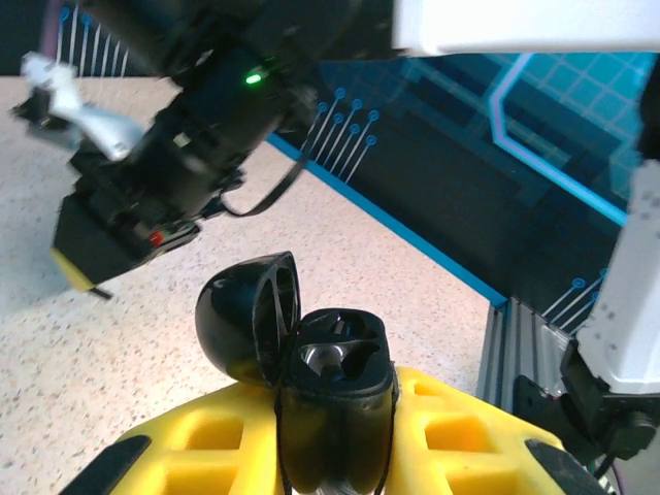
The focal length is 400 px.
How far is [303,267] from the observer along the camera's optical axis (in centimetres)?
49.9

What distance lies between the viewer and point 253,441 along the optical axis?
62 mm

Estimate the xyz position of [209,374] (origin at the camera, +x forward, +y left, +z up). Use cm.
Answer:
(32.9, 9.9, -10.5)

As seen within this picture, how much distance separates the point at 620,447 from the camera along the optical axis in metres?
0.360

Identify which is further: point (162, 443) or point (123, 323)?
point (123, 323)

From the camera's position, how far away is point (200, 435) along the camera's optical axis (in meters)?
0.068

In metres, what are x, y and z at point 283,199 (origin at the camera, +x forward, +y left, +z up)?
(0.600, 0.070, 0.071)

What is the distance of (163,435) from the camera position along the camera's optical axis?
6.2cm

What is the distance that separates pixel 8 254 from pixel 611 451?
55.4 centimetres

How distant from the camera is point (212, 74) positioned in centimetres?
22.2

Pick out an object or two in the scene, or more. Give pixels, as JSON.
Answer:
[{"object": "open charging case", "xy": [335, 376]}]

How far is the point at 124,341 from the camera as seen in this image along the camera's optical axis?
31.6cm

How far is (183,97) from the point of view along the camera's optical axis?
0.231m

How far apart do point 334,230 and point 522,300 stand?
1.221 ft

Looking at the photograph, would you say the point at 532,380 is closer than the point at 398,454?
No

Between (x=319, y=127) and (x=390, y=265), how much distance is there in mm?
318

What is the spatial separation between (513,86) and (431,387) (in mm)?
646

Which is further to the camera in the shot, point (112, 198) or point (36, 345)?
point (36, 345)
